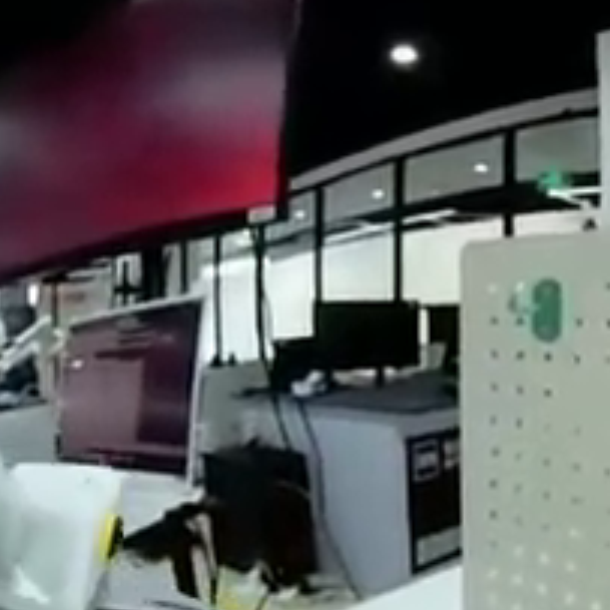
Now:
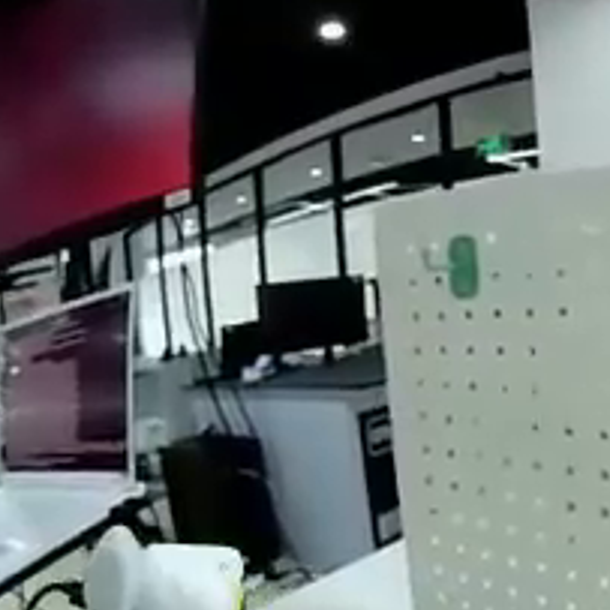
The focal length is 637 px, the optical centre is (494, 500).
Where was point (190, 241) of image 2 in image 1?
[245, 252]
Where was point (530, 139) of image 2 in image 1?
[592, 177]
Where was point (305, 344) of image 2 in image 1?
[357, 364]
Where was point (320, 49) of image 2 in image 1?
[392, 74]
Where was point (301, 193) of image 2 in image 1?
[361, 214]
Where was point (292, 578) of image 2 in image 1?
[327, 594]
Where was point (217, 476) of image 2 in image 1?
[262, 486]
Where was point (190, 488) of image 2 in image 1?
[233, 495]
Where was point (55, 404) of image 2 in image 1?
[117, 401]
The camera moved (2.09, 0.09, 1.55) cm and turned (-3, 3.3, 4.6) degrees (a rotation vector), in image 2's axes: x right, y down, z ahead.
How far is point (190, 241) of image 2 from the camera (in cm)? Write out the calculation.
Match in image 1: (245, 252)
Lens distortion: too large to triangulate
Estimated depth ≈ 509.8 cm
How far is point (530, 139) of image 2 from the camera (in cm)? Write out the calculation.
Match in image 1: (592, 177)
Lens distortion: too large to triangulate
Estimated depth ≈ 334.9 cm
